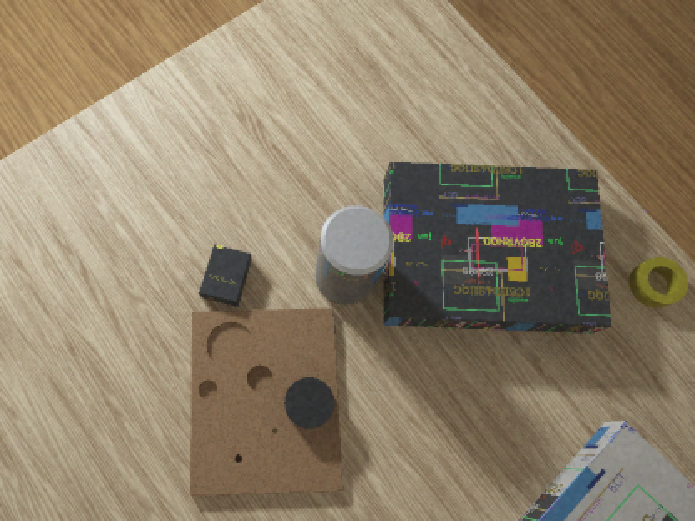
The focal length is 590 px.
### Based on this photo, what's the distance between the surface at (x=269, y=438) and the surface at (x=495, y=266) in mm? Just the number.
290

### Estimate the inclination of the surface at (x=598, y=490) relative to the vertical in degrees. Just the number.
90

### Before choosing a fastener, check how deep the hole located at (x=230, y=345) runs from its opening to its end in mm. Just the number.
4

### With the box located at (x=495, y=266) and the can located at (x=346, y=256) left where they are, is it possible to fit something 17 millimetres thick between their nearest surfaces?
No

